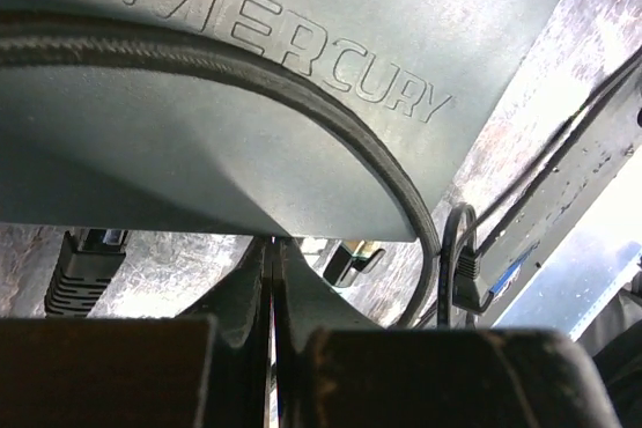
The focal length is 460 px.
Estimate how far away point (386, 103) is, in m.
0.128
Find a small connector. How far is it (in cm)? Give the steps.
Location: (93, 253)
Opposite edges: (57, 264), (110, 280)
Size in pixels = √((110 − 57)² + (280 − 264)²) = 55 px
Real size ≈ 1.3 cm
Distance = focal length × real size / size in pixels = 460 × 1.3 / 55 = 10.9 cm
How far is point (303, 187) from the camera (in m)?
0.124
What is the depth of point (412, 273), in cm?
25.2
